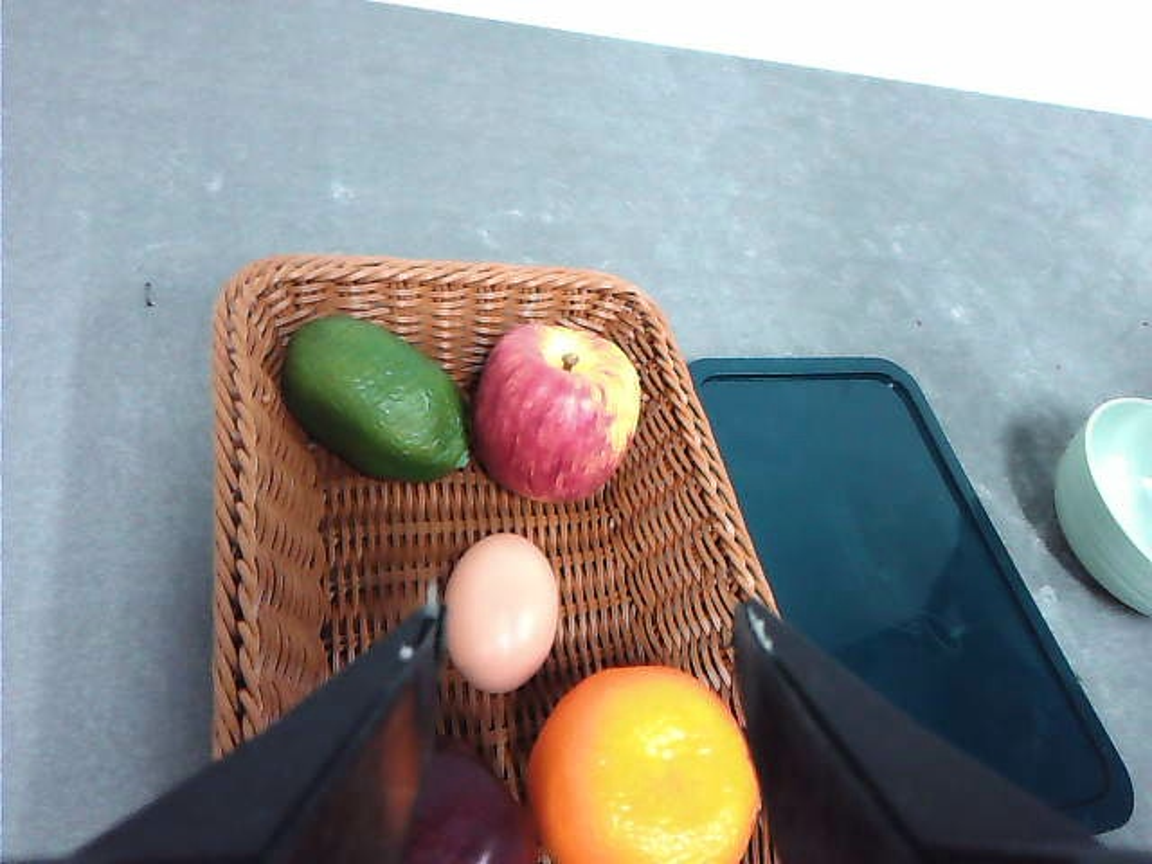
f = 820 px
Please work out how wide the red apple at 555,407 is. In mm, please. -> Around 69 mm across.
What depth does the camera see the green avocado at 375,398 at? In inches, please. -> About 13 in from the camera.
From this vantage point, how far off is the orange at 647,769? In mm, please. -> That's 260 mm.
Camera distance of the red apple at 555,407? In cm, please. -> Estimated at 32 cm.
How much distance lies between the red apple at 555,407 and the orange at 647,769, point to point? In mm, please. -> They're about 137 mm apart.
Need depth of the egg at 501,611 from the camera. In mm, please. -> Approximately 299 mm.
